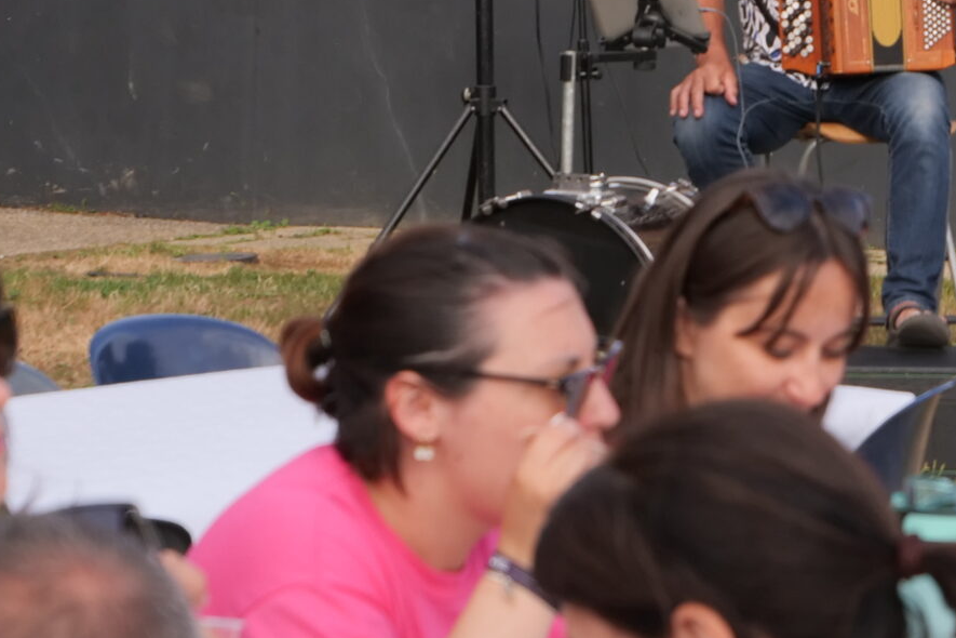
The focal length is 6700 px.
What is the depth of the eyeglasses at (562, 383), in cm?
522.5
